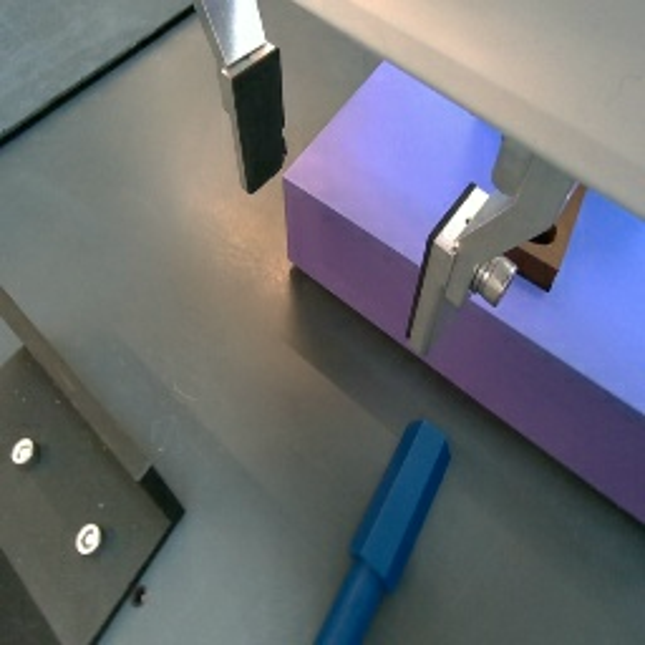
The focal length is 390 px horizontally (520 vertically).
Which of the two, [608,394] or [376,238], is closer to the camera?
[608,394]

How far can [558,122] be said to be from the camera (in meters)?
0.059

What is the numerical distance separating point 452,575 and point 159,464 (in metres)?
0.142

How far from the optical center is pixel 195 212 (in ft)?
0.887

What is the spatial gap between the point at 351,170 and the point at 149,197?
153mm

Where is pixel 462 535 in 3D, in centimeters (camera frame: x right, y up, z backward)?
(6.8, -7.4, -18.0)

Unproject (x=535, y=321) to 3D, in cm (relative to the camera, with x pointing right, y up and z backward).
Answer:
(9.4, 0.0, -16.6)

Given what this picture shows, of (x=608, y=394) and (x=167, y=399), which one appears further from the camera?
(x=167, y=399)

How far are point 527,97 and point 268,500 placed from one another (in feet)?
0.538

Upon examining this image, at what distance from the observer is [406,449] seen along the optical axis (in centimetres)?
17.8

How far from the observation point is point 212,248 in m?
0.256

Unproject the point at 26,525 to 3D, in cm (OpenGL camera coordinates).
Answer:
(-12.9, -6.8, -17.4)

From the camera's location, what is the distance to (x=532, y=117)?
0.061 metres

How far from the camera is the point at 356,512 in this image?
184mm

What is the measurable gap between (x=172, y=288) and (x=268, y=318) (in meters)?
0.063

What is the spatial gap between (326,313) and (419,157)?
3.29 inches

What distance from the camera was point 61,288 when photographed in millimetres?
241

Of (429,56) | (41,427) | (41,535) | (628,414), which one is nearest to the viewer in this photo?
(429,56)

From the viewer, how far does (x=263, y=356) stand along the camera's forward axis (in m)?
0.221

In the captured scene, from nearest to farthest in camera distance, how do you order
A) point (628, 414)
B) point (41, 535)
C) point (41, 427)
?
point (628, 414) → point (41, 535) → point (41, 427)

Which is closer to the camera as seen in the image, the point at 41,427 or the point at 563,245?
the point at 563,245

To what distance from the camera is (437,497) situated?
0.187 metres

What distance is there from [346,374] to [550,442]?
102 millimetres
